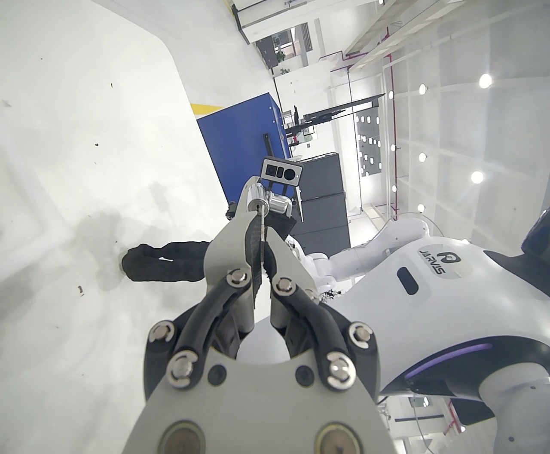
1. what depth is pixel (397,123) at
Options: 29 feet | 7 feet | 19 feet | 12 feet
19 feet
2. What's the distance from my viewpoint to pixel (426,74)?
Options: 14 feet | 9 feet
14 feet
3. what is distance of pixel (264,150) to the camera
Round it.
3 feet.
4. Is pixel (184,111) less than 0.86 feet from the camera?
Options: No | Yes
No
5. How much farther off is pixel (413,93) than pixel (90,98)?
Options: 6 feet | 10 feet | 22 feet | 15 feet
15 feet
6. I want to know how far pixel (409,89) is from the camera.
Options: 7 feet | 35 feet | 16 feet
16 feet
